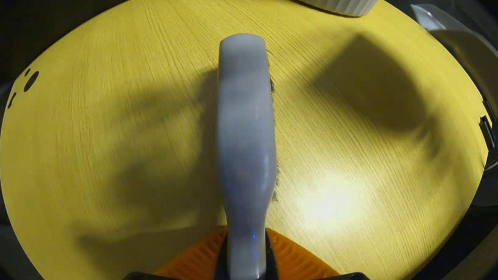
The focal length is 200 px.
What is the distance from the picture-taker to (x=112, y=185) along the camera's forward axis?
13.9 centimetres

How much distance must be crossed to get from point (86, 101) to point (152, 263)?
206 mm

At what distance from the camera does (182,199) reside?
14.2 cm

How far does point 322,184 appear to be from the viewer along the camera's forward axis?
5.99 inches

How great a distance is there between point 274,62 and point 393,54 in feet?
0.712

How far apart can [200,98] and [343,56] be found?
180 millimetres

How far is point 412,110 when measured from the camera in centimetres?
18.6

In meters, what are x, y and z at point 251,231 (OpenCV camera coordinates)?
(0.001, 0.059, 0.098)

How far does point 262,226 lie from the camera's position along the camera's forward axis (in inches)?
4.04

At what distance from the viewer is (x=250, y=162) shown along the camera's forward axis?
0.342 ft

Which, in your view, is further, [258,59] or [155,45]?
[155,45]

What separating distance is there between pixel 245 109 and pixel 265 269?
0.106 metres

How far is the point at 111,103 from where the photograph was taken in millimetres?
162

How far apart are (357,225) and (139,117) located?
0.762ft

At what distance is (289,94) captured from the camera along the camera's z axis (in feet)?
0.579

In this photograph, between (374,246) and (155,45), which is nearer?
(374,246)

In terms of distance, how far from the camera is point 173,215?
0.450 ft

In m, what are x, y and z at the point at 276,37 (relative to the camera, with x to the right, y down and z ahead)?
(0.032, -0.137, 0.198)

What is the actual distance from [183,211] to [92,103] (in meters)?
0.167

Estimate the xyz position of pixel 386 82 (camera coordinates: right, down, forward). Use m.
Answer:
(0.177, -0.087, 0.195)

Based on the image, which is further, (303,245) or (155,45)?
(155,45)
